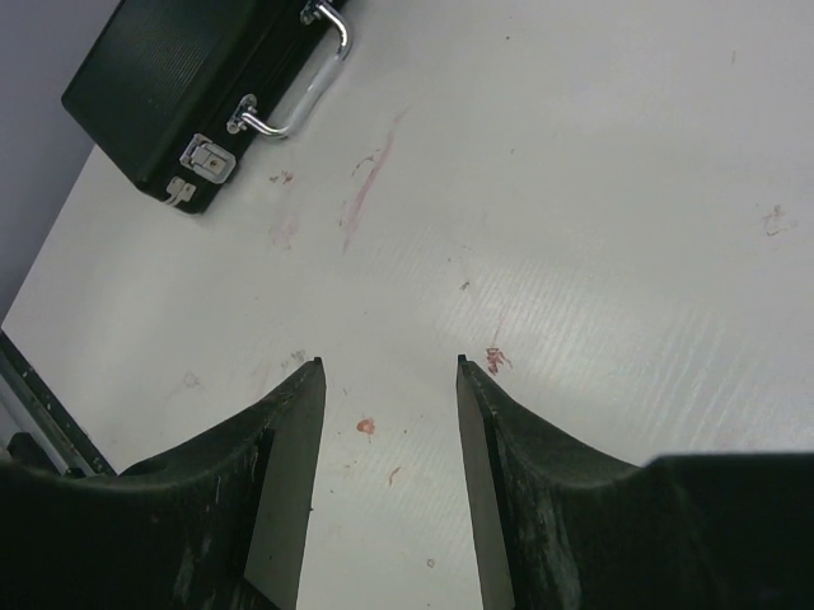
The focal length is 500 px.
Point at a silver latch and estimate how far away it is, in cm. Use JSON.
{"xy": [205, 158], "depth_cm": 39.8}
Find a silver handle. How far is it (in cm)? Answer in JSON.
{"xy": [244, 117], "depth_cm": 39.5}
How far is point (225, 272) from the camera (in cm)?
40.6
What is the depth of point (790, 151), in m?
0.239
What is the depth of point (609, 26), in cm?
30.0
